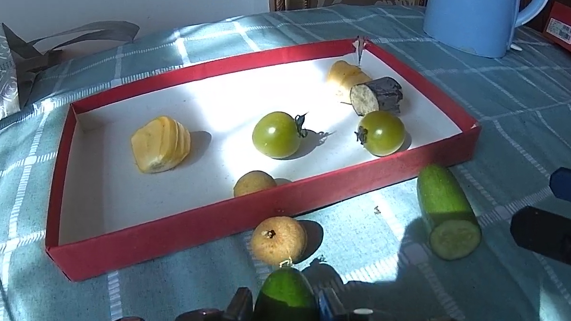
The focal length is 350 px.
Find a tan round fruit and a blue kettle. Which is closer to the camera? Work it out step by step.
Tan round fruit: at (278, 241), depth: about 18.7 cm
Blue kettle: at (473, 12), depth: about 40.9 cm
Comparison: 18.7 < 40.9
Closer to the camera: tan round fruit
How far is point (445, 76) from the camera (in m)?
0.378
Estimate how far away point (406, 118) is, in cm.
30.0
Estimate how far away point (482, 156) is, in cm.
27.4
